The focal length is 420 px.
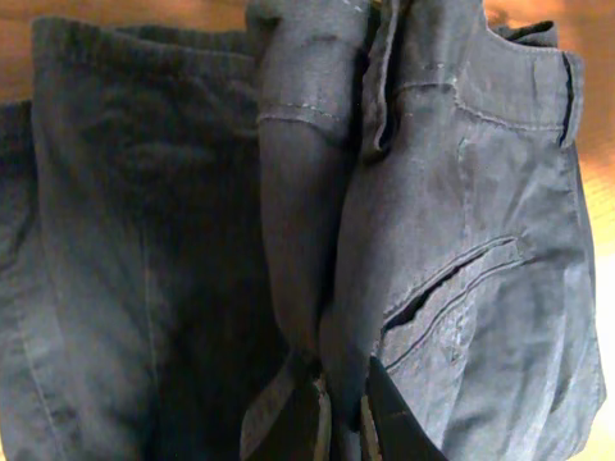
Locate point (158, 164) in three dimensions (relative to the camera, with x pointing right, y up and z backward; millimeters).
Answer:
(-57, 25, -165)

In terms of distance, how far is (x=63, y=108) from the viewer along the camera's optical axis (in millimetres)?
155

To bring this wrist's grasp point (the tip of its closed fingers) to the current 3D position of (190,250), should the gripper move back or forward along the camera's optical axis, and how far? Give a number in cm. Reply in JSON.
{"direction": "forward", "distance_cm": 7.2}

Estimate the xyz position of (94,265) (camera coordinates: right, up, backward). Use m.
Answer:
(-0.076, -0.013, -0.156)

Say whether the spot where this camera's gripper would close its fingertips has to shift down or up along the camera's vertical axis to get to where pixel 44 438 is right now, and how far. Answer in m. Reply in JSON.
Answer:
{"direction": "down", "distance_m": 0.038}

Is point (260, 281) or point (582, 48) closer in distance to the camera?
point (260, 281)

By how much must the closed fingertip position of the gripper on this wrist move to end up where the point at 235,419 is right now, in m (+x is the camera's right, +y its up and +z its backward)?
(-0.035, -0.038, -0.066)

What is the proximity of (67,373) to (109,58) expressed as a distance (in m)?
0.114

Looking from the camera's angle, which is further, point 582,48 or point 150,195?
point 582,48

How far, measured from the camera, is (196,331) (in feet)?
0.536

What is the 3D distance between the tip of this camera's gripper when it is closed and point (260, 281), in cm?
8.1

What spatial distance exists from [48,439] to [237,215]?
0.102m

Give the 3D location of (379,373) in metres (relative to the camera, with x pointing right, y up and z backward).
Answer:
(0.014, -0.028, -0.081)

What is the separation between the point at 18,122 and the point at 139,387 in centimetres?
10.3

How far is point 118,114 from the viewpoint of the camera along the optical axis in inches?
6.35

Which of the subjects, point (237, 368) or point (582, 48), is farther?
point (582, 48)

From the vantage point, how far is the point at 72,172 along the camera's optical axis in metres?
0.155

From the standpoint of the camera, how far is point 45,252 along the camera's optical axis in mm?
153

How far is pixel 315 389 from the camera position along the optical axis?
74 millimetres

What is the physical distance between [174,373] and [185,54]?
4.88 inches

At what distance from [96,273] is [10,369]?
4.1 cm

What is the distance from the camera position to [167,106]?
16.7cm

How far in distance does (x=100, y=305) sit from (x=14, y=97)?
0.258ft

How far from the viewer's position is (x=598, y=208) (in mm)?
293

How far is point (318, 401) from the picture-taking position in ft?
0.231
